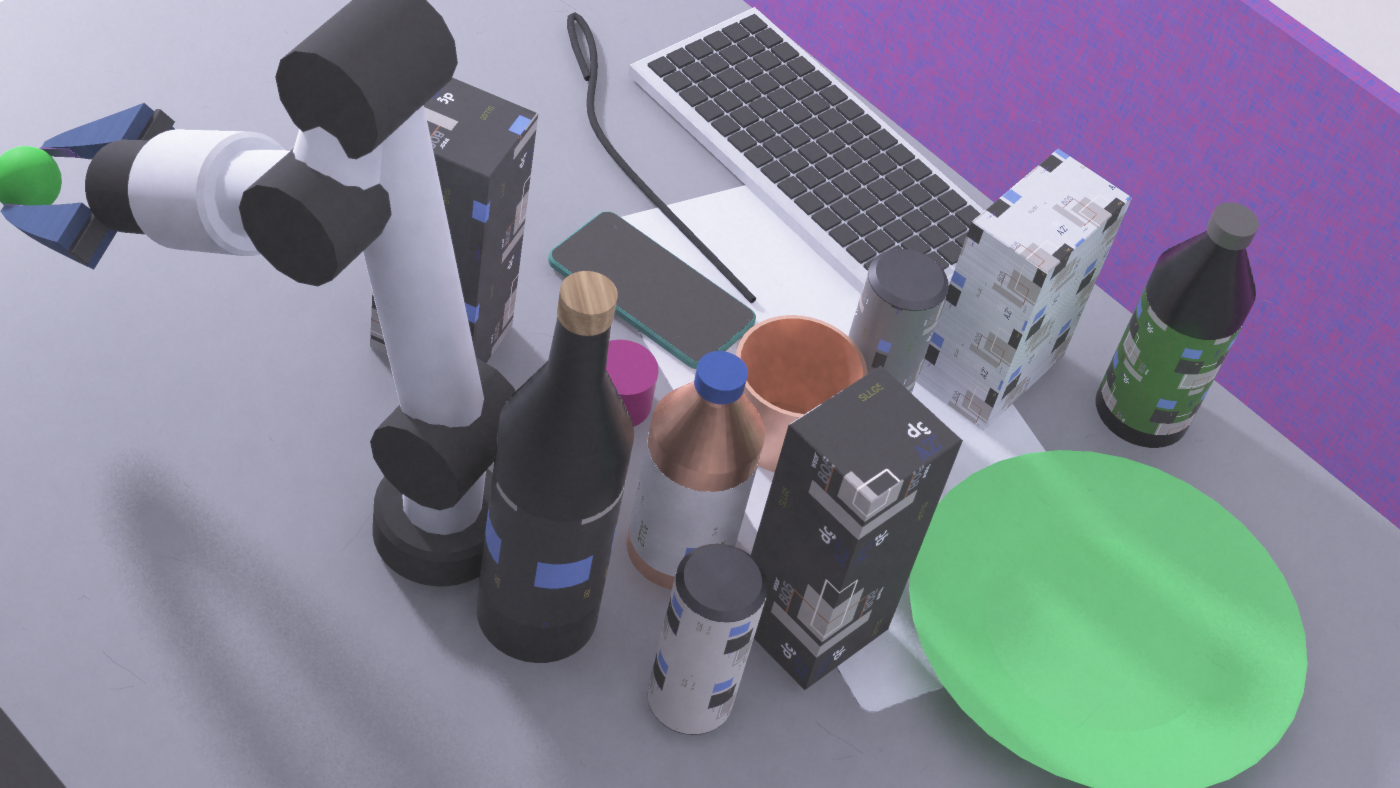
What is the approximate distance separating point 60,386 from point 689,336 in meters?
0.421

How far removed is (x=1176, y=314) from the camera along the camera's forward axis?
4.613ft

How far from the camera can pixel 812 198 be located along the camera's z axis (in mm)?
1583

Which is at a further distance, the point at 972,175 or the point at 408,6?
the point at 972,175

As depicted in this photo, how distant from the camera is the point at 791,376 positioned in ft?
4.780

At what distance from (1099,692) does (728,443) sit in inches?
11.78

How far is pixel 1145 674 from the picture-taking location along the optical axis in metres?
1.374

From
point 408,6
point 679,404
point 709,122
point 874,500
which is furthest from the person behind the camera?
point 709,122

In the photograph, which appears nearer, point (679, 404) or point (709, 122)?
point (679, 404)

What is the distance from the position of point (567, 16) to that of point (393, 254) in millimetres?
583

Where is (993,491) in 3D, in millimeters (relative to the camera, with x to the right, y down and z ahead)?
(196, 65, 1431)

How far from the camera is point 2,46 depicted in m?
1.585

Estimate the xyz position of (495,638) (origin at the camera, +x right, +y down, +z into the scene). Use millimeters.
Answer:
(-125, 150, 1316)

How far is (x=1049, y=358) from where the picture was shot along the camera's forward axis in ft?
4.964

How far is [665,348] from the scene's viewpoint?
1489 millimetres

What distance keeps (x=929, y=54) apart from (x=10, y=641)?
102.5 cm

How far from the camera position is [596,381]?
1.151 metres

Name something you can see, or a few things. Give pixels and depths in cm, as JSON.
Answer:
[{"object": "phone", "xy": [655, 288], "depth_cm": 151.6}, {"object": "keyboard", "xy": [808, 146], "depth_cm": 161.7}]
